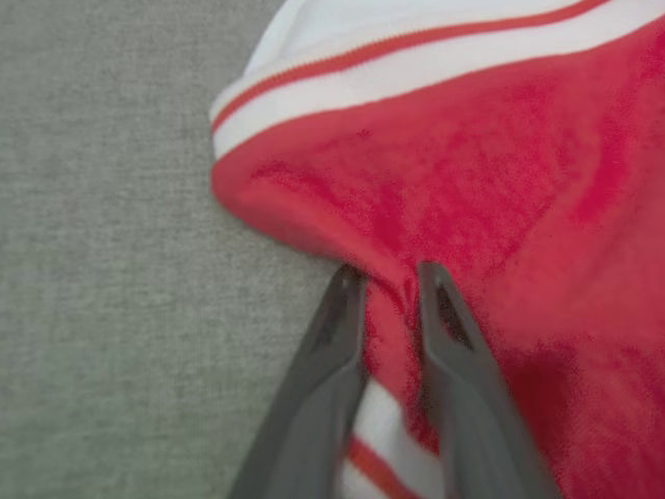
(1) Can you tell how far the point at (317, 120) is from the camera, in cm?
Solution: Depth: 10.3 centimeters.
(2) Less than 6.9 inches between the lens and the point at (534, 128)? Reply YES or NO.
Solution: YES
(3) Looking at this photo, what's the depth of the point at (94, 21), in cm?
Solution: Its depth is about 14.2 centimeters.
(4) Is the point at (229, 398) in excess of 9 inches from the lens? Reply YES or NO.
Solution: NO
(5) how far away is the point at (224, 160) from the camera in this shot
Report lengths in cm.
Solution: It's 10.6 centimeters away.
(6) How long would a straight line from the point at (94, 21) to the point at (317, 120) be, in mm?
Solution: It's about 79 millimeters.
